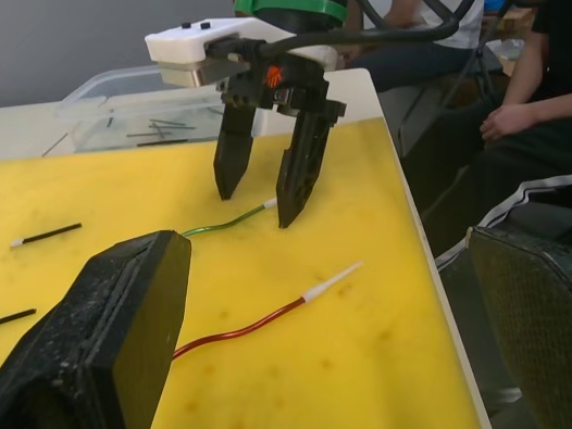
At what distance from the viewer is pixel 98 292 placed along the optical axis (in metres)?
0.067

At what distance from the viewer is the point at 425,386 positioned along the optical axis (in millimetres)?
172

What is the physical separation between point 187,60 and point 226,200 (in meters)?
0.120

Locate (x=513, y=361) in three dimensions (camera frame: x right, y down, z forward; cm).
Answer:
(4.4, 2.8, 8.2)

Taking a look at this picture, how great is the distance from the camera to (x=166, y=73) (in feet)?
0.739

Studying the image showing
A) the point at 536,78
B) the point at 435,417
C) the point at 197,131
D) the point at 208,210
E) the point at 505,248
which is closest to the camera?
the point at 505,248

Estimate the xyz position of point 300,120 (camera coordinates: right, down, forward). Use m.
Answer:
(0.009, -0.056, 0.255)

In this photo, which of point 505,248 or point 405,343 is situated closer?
point 505,248

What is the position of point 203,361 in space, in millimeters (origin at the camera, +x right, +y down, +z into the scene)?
(-37, 67, 195)

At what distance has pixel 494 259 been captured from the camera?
9.0cm

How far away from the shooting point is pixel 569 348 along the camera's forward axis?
0.214ft

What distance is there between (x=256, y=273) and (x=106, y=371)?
7.29 inches

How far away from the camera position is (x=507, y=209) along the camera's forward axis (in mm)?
874

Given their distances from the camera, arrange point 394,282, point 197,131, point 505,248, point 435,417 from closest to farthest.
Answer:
point 505,248 < point 435,417 < point 394,282 < point 197,131

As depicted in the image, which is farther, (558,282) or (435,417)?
(435,417)

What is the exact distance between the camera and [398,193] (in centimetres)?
29.3

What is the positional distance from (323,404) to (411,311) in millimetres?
64

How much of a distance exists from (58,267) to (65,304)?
23.3 cm

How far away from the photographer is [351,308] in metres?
0.211

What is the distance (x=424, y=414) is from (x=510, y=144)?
2.859 feet

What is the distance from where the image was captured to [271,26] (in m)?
0.232

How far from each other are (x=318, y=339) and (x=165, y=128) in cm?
32.5
